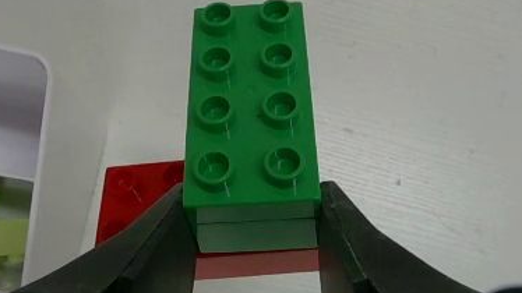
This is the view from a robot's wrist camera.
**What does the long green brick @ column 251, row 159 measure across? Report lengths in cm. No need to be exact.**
3

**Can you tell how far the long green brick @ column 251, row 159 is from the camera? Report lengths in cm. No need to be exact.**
13

